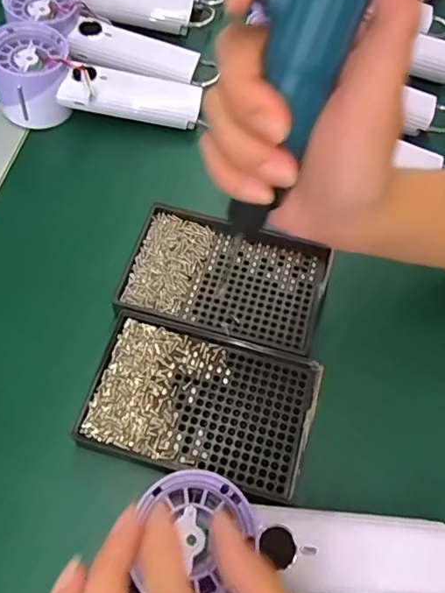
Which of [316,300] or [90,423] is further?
[316,300]

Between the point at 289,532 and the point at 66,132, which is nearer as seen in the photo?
the point at 289,532

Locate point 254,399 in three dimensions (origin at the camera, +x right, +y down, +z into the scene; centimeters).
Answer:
(2.0, 6.6, 33.0)

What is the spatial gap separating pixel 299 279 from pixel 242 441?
12.2 centimetres

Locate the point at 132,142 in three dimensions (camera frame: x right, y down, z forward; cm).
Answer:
(-8.1, -13.9, 45.3)

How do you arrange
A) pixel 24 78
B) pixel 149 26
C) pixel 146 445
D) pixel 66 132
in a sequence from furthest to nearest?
pixel 149 26
pixel 66 132
pixel 24 78
pixel 146 445

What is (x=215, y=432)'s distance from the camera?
0.318m

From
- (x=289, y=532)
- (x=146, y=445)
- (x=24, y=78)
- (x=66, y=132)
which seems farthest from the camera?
(x=66, y=132)

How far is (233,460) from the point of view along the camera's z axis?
312 millimetres

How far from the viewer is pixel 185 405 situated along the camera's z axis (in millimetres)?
325

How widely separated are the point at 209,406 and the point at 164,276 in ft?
0.321

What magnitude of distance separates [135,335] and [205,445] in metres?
0.085

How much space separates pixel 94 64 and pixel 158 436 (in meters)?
0.321

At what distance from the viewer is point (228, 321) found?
13.92 inches

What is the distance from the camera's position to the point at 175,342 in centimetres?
34.2

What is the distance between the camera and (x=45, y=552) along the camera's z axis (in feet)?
1.024

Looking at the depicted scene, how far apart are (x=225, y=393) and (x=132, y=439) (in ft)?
0.211

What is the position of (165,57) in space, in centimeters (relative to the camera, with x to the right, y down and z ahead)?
(-5.2, -21.7, 45.4)

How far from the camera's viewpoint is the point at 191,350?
0.341 meters

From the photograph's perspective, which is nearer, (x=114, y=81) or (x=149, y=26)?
(x=114, y=81)

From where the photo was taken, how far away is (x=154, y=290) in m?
0.357

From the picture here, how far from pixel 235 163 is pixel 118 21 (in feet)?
1.173

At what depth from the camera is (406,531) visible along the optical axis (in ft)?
0.944
